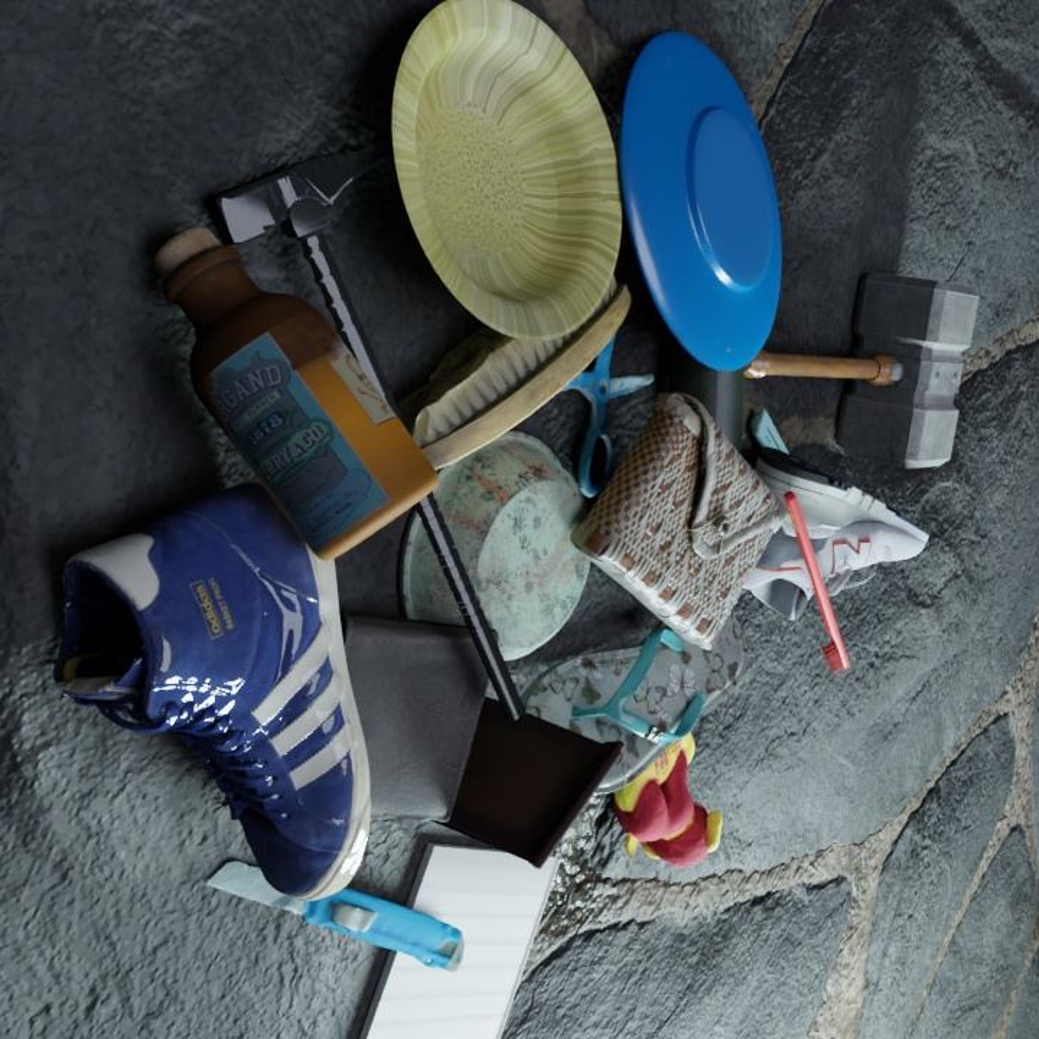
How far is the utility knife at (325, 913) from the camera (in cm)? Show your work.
Edge pixels: (220, 866), (462, 953)
Physical span parallel to the image plane ~ 15.4 cm
Apparent span = sqrt((462 - 220)**2 + (953 - 866)**2) = 257 px
Focal length ~ 1320 px
Depth = focal length * physical span / apparent span = 1320 * 15.4 / 257 = 79.1 cm
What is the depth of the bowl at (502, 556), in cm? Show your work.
Edge pixels: (508, 432), (508, 662)
Physical span parallel to the image plane ~ 14.4 cm
Apparent span = 662 - 432 = 230 px
Depth = focal length * physical span / apparent span = 1320 * 14.4 / 230 = 82.6 cm
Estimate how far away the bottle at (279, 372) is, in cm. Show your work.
Edge pixels: (176, 235), (386, 525)
Physical span parallel to the image plane ~ 16.5 cm
Apparent span = sqrt((386 - 176)**2 + (525 - 235)**2) = 358 px
Depth = focal length * physical span / apparent span = 1320 * 16.5 / 358 = 60.8 cm
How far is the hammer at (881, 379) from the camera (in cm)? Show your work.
Edge pixels: (742, 371), (961, 371)
Physical span parallel to the image plane ~ 18.0 cm
Apparent span = 961 - 742 = 219 px
Depth = focal length * physical span / apparent span = 1320 * 18.0 / 219 = 108.5 cm
